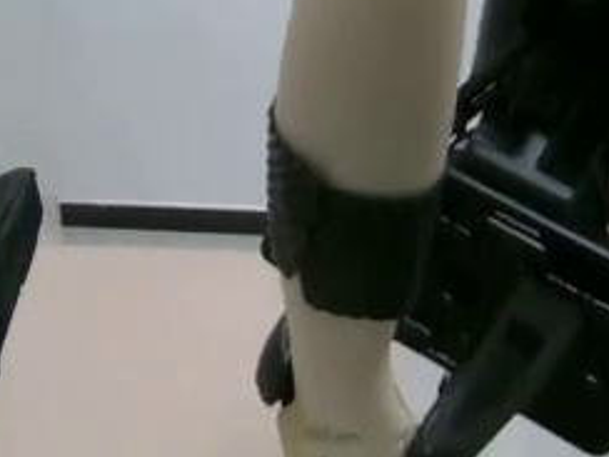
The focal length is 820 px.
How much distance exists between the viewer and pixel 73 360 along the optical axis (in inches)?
30.83

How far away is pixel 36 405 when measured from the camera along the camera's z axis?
71.6cm

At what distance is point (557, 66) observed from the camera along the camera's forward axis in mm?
224

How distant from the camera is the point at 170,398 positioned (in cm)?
74.2

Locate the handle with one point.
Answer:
[358,280]

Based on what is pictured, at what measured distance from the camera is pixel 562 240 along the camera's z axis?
0.206 m
